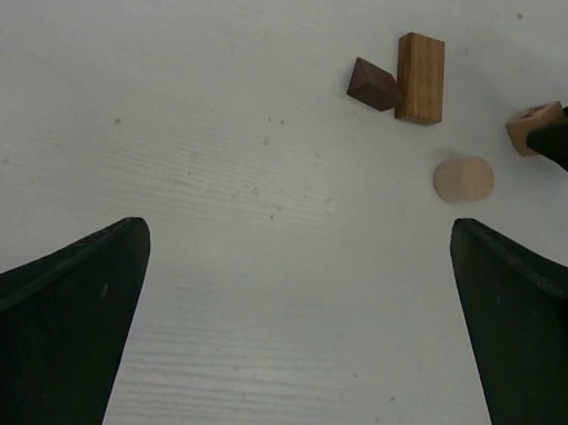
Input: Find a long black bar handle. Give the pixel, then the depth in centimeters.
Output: Long black bar handle not visible.
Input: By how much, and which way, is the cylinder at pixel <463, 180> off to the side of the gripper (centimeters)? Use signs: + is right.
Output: 10.2
